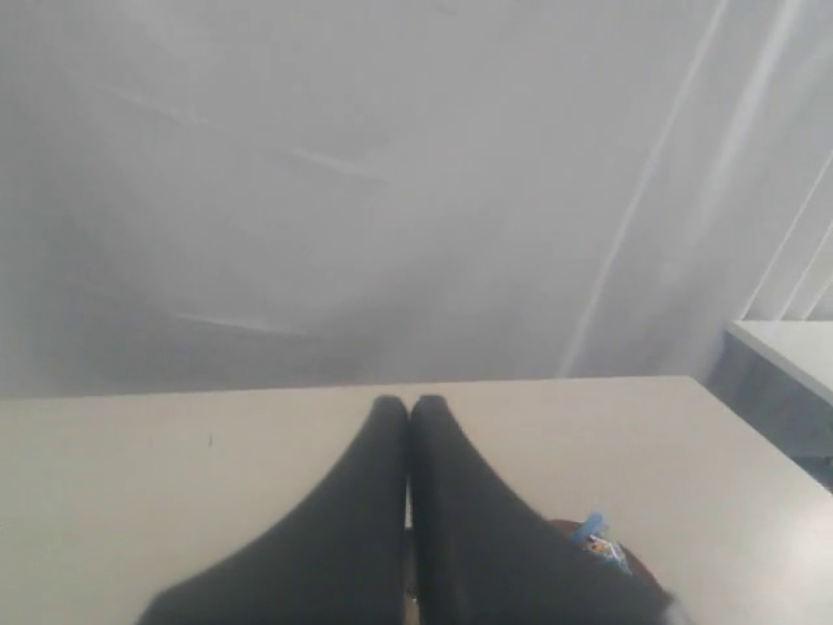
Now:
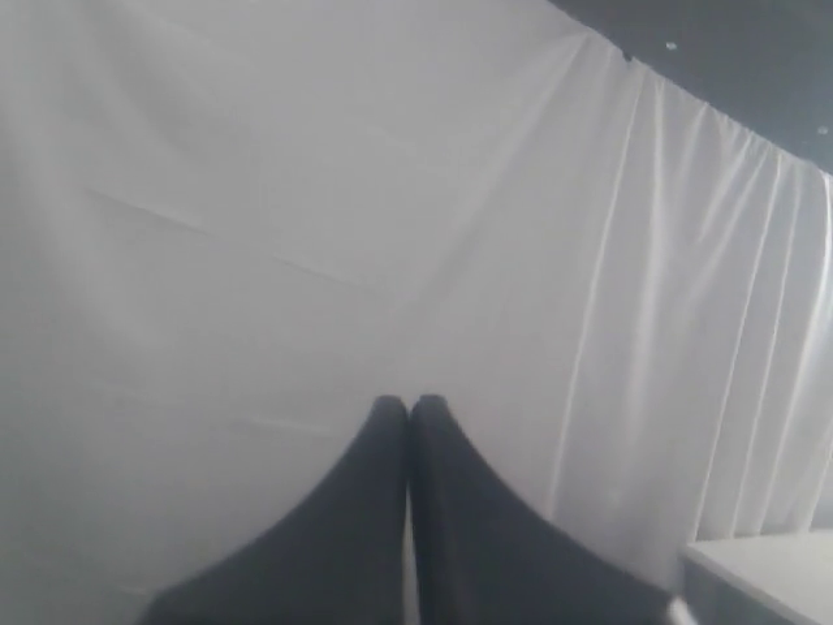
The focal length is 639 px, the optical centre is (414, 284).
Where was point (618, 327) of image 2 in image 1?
[724, 84]
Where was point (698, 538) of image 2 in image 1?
[746, 317]
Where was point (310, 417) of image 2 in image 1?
[361, 159]
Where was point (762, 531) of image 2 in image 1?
[808, 317]
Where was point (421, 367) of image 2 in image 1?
[489, 114]
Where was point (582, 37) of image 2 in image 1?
out of view
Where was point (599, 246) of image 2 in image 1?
out of view
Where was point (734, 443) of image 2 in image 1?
[811, 227]
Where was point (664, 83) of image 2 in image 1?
out of view
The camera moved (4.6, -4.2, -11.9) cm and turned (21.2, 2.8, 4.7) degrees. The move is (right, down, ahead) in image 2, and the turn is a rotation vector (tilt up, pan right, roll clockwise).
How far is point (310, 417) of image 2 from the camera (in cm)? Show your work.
In image 1: (361, 159)
Lens distortion: small
Corrected for the turn = (361, 159) rotated by (-21.2, -2.8, -4.7) degrees = (329, 404)
Shift in x = 329 − 310 = 19 px
Pixels from centre = 329 − 414 = -85 px
Depth = (focal length × move right − pixels from centre × move ahead) / shift = (639 × 4.6 − (-85) × (-11.9)) / 19 = (2939.4 − 1011.5) / 19 = 1927.9 / 19 = 101.5 cm
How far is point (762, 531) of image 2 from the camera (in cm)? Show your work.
In image 1: (808, 317)
Lens distortion: small
Corrected for the turn = (808, 317) rotated by (-21.2, -2.8, -4.7) degrees = (807, 531)
Shift in x = 807 − 762 = 45 px
Pixels from centre = 807 − 414 = 393 px
Depth = (focal length × move right − pixels from centre × move ahead) / shift = (639 × 4.6 − 393 × (-11.9)) / 45 = (2939.4 − (-4676.7)) / 45 = 7616.1 / 45 = 169.2 cm
